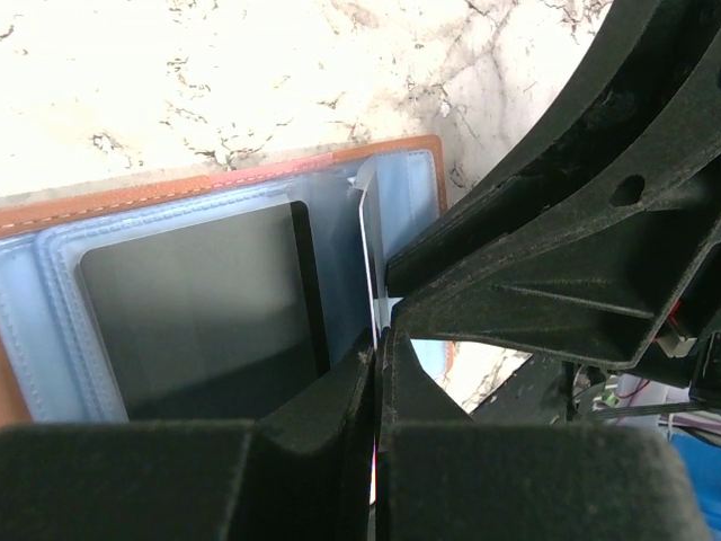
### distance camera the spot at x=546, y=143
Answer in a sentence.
The image puts the spot at x=546, y=143 at a depth of 14.8 cm.

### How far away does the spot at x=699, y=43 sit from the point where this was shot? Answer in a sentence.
The distance between the lens and the spot at x=699, y=43 is 12.3 cm.

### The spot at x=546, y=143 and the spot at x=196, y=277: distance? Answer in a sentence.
The straight-line distance between the spot at x=546, y=143 and the spot at x=196, y=277 is 11.0 cm.

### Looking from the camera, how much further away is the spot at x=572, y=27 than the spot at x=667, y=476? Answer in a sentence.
Relative to the camera, the spot at x=572, y=27 is deeper than the spot at x=667, y=476 by 23.4 cm.

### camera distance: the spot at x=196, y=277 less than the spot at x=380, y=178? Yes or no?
Yes

